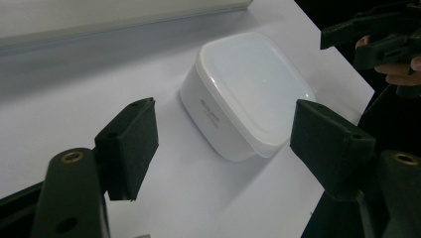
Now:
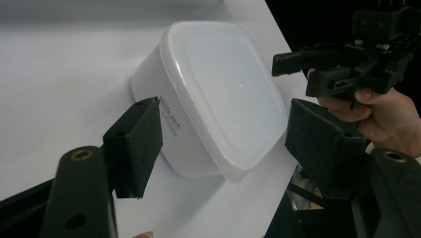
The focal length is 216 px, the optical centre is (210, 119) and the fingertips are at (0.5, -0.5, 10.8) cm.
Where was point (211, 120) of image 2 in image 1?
[241, 111]
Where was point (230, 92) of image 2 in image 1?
[256, 88]
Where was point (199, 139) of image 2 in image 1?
[234, 127]
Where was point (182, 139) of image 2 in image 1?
[222, 129]
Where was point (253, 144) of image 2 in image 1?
[282, 126]
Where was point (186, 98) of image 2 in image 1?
[219, 98]
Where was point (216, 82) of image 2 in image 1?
[243, 82]
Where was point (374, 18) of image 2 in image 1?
out of view
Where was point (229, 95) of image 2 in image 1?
[256, 91]
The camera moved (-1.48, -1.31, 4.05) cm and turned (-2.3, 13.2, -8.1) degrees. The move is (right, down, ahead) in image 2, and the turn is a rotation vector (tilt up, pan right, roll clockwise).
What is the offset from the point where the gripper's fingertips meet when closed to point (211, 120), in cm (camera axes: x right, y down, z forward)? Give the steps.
Same point in image 1: (241, 111)
Lens distortion: small
Without the rotation = (241, 111) rotated by (2.3, -13.2, 8.1) degrees = (193, 103)
Parallax in x = 193 - 211 = -18 px
Pixels from centre = 193 - 210 = -17 px
Depth = (focal length × move right - pixels from centre × move ahead) / parallax = (216 × (-1.48) - (-17) × 4.05) / (-18) = (-319.68 - (-68.85)) / (-18) = -250.83 / (-18) = 13.9 cm
Right of the camera = (x - centre x) × depth / focal length = (211 - 210) × 13.9 / 216 = 0.1 cm
Down from the camera = (y - centre y) × depth / focal length = (120 - 119) × 13.9 / 216 = 0.1 cm
From the fingertips = (right, down, depth) - fingertips = (0.1, 0.1, 13.9) - (0.5, -0.5, 10.8) = (-0.4, 0.6, 3.1) cm
Would closing now pinch that exact spot? no
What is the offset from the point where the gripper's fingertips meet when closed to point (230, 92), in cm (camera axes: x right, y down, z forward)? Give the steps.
Same point in image 1: (256, 88)
Lens distortion: small
Without the rotation = (256, 88) rotated by (2.3, -13.2, 8.1) degrees = (210, 83)
Parallax in x = 210 - 230 = -20 px
Pixels from centre = 210 - 210 = 0 px
Depth = (focal length × move right - pixels from centre × move ahead) / parallax = (216 × (-1.48) - 0 × 4.05) / (-20) = (-319.68 - 0) / (-20) = -319.68 / (-20) = 16.0 cm
Right of the camera = (x - centre x) × depth / focal length = (230 - 210) × 16.0 / 216 = 1.5 cm
Down from the camera = (y - centre y) × depth / focal length = (92 - 119) × 16.0 / 216 = -2.0 cm
From the fingertips = (right, down, depth) - fingertips = (1.5, -2.0, 16.0) - (0.5, -0.5, 10.8) = (1.0, -1.5, 5.2) cm
Would closing now pinch that exact spot? no
